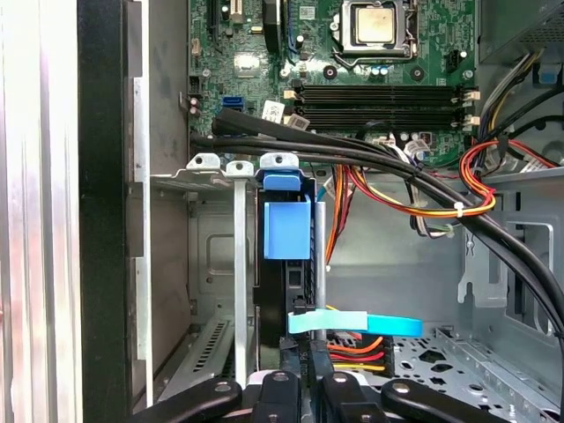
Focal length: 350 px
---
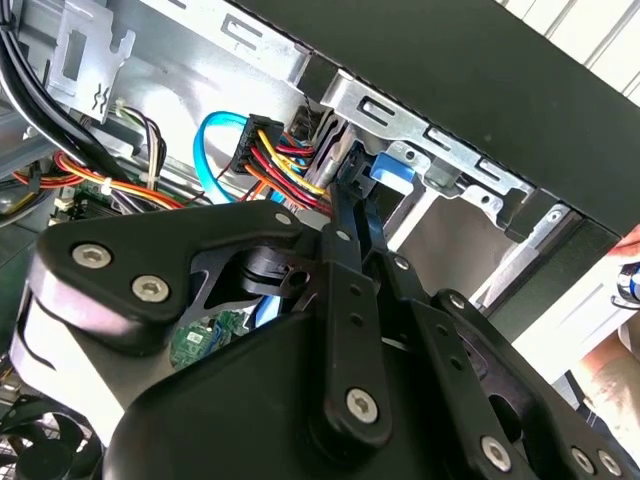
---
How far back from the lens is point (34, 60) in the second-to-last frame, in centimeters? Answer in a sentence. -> The camera is 31.2 cm from point (34, 60) in the second-to-last frame.
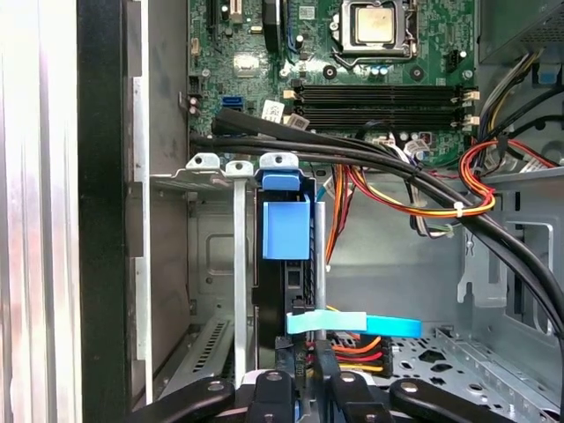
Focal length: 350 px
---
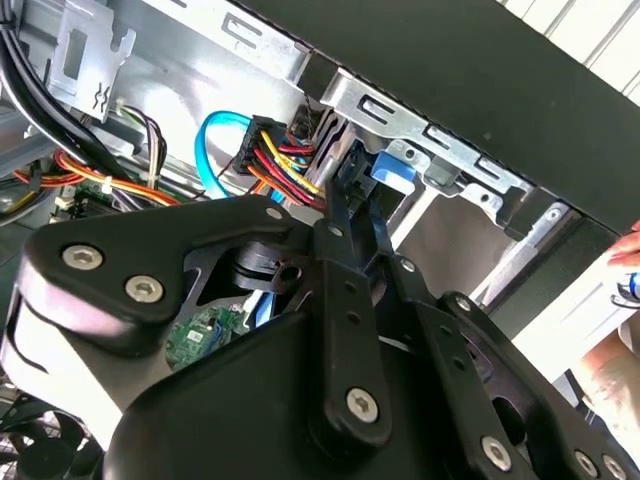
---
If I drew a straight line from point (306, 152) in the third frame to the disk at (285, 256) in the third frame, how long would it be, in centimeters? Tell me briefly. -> Estimated: 9.3 cm.
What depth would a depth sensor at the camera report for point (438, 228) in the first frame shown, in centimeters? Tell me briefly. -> Roughly 27.5 cm.
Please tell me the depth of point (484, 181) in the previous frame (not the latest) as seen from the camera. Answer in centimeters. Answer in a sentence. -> It's 27.7 cm away.
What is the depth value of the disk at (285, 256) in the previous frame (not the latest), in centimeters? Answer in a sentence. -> Its depth is about 15.7 cm.
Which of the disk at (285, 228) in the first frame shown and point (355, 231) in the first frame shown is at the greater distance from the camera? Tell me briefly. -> Point (355, 231) in the first frame shown, by depth.
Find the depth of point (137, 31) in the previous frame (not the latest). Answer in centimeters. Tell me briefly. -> Approximately 14.6 cm.
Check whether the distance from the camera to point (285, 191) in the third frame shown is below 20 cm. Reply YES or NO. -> YES
